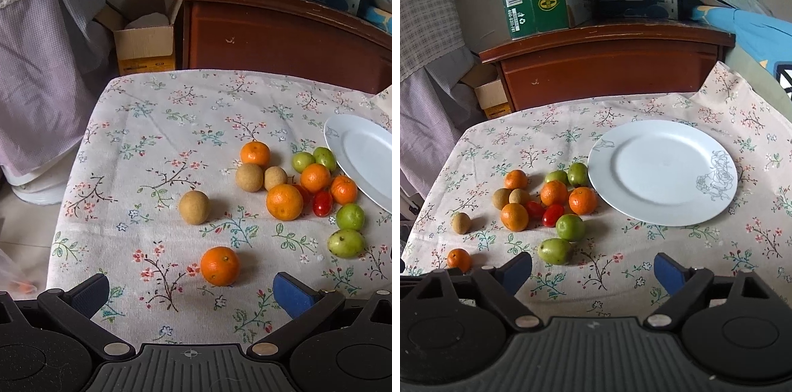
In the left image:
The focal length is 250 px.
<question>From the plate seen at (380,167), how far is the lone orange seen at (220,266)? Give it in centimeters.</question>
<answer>28.9 cm or so.</answer>
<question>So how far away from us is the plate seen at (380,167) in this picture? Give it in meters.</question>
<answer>It's about 0.289 m away.</answer>
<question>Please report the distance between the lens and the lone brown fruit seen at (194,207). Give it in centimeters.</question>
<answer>It's roughly 20.6 cm from the lens.</answer>
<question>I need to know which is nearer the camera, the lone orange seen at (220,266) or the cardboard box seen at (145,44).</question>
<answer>The lone orange is the nearer one.</answer>
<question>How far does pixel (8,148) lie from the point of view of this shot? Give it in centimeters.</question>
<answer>The depth is 42.2 cm.</answer>
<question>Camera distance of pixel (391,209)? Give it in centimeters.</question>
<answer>Roughly 23.0 cm.</answer>
